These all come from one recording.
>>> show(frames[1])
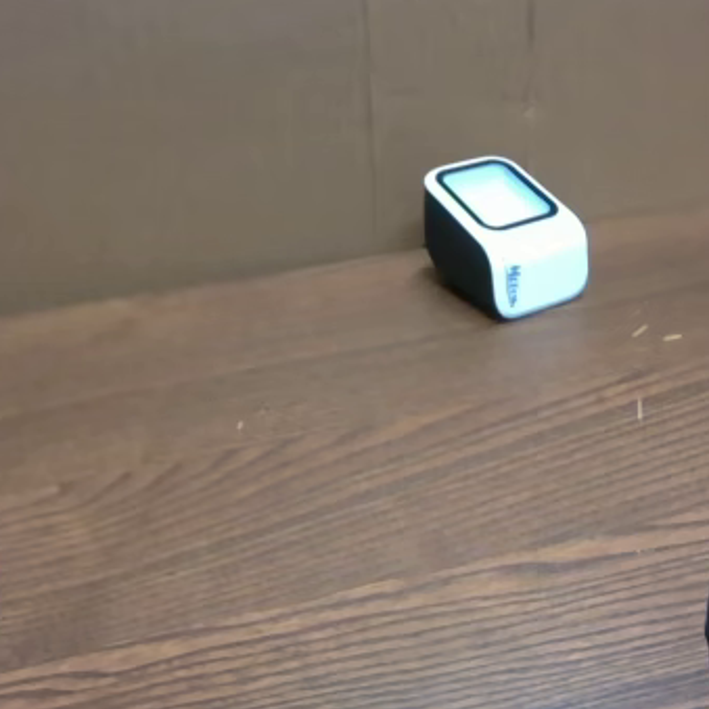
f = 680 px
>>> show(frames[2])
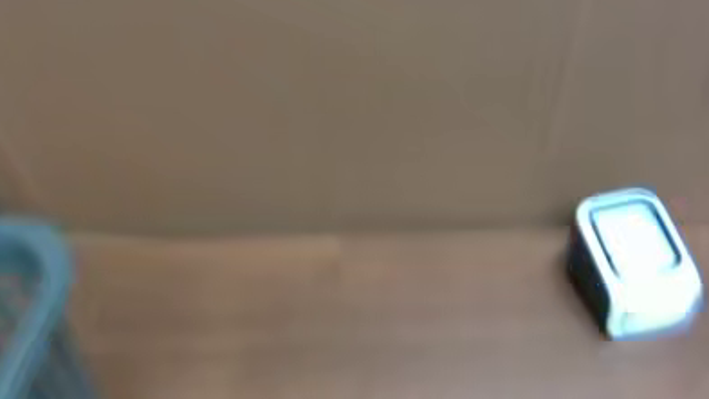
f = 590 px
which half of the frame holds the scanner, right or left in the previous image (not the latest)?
right
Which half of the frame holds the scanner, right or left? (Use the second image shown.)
right
